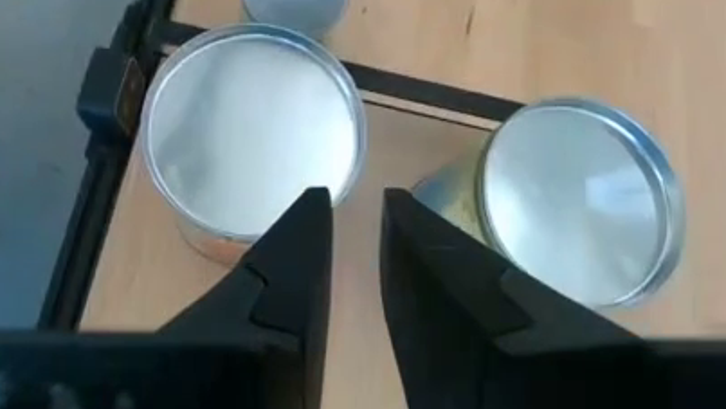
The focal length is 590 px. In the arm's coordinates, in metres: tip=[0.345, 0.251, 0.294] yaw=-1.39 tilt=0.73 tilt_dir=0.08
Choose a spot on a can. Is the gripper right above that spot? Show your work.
Can: pixel (254, 110)
Spot straight below the gripper: (270, 320)
Offset right in the image ≈ -0.018 m
Offset up in the image ≈ 0.050 m
Image right, in the arm's axes = (cos(yaw), sin(yaw)) = (cos(-1.39), sin(-1.39)) = (0.180, -0.984)
Image up, in the arm's axes = (-sin(yaw), cos(yaw)) = (0.984, 0.180)
Move = offset right × image right + offset up × image up = -0.018 × (0.180, -0.984) + 0.050 × (0.984, 0.180) = (0.046, 0.027) m
Target = tip + move = (0.345, 0.251) + (0.046, 0.027) = (0.391, 0.278) m
Length of the move = √(0.046² + 0.027²) = 0.053 m
Lined up (within 0.02 m)? 0.053 ≥ 0.02, so no
